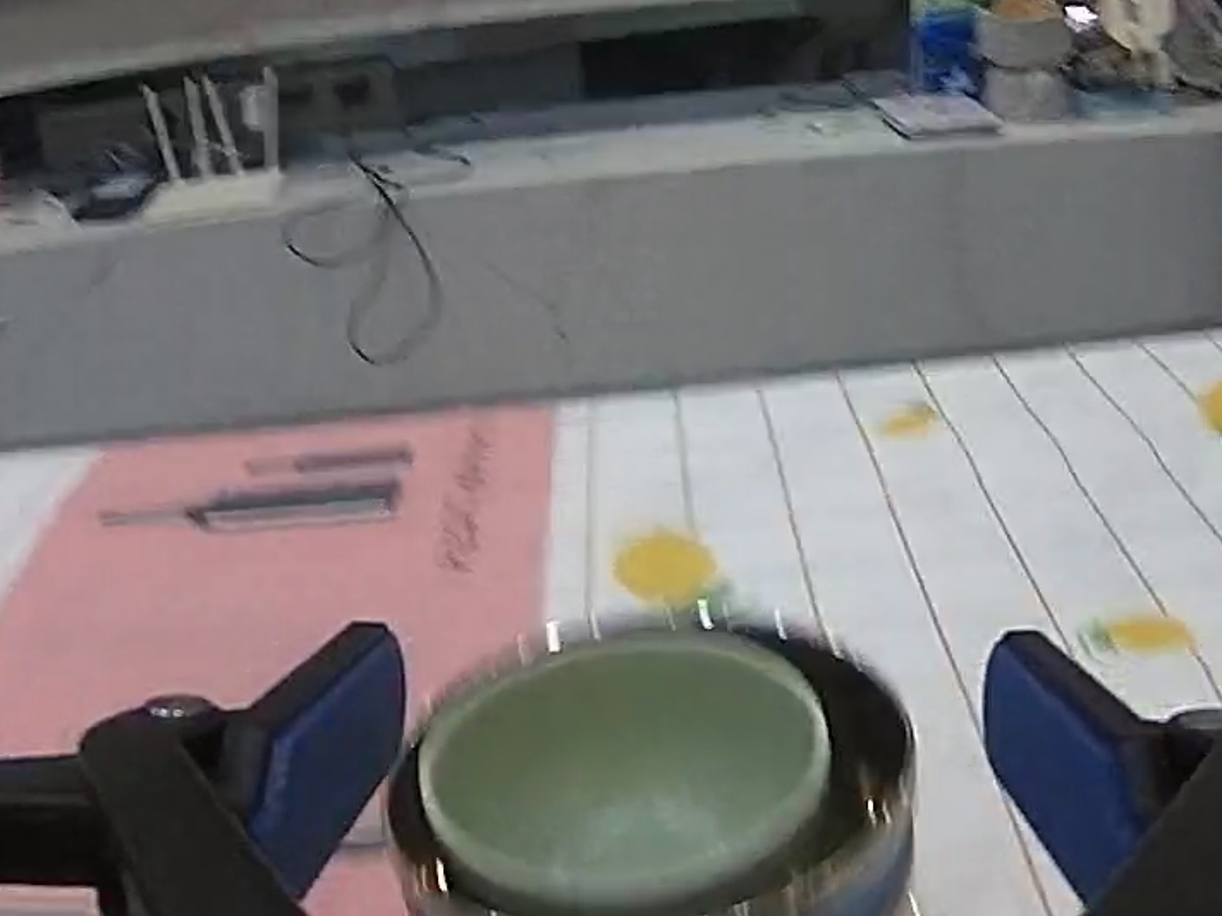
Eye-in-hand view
If a curtain were drawn across the photo starting from the left edge, would the steel bowl at (x=827, y=897) be hidden before the centre is?
Answer:
No
If you stood in front of the camera facing into its lens, which hand would be on the side of the steel bowl at (x=827, y=897): right or left?
Answer:
Left
